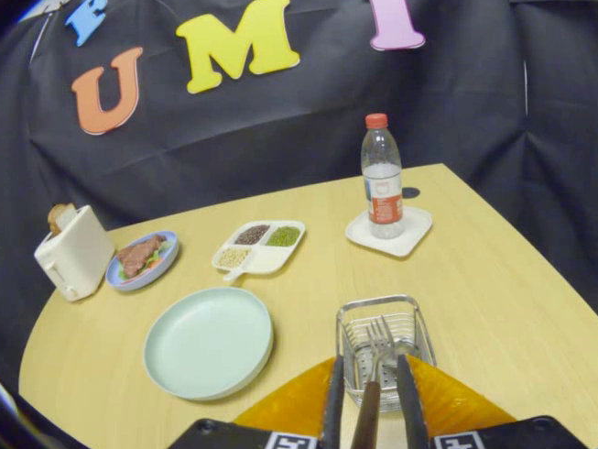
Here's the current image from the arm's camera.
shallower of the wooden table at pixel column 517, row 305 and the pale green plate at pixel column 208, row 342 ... The wooden table
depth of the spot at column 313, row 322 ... 37 centimetres
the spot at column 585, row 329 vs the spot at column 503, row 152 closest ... The spot at column 585, row 329
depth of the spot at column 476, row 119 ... 75 centimetres
